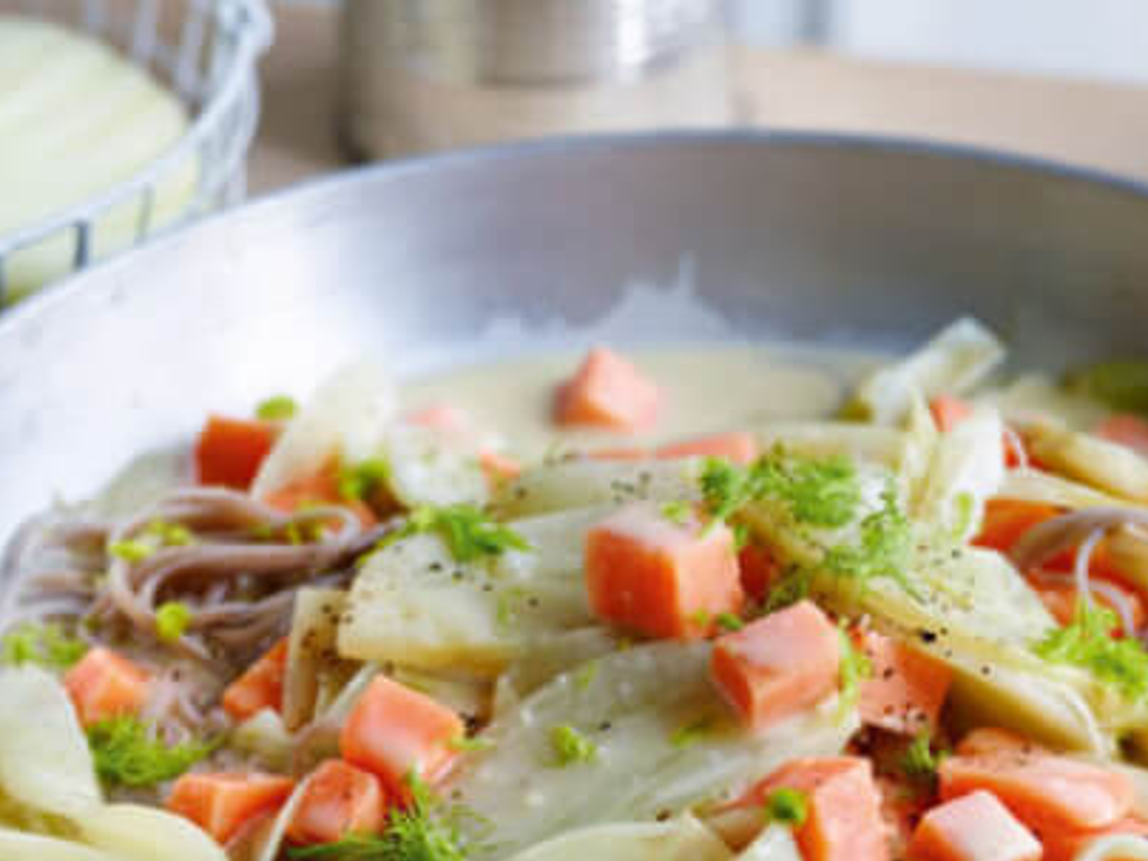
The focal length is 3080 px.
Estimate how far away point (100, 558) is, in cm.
63.0
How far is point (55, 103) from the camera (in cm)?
70.5
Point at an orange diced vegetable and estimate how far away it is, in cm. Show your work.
Location: (1041, 788)
Opposite edges: (941, 768), (1132, 802)
Apparent size = √((1132 − 941)² + (802 − 768)²) = 194 px
Physical size ≈ 3.3 cm
Distance = focal length × physical size / apparent size = 3080 × 3.3 / 194 = 52.4 cm
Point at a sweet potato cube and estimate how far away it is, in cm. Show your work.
Location: (660, 572)
Opposite edges: (586, 555), (743, 595)
Apparent size = √((743 − 586)² + (595 − 555)²) = 162 px
Physical size ≈ 2.8 cm
Distance = focal length × physical size / apparent size = 3080 × 2.8 / 162 = 53.2 cm
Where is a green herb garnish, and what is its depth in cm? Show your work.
Location: (404, 842)
Opposite edges: (288, 856), (464, 831)
Apparent size = √((464 − 288)² + (856 − 831)²) = 178 px
Physical size ≈ 3.0 cm
Distance = focal length × physical size / apparent size = 3080 × 3.0 / 178 = 51.9 cm
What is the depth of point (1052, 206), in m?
0.70
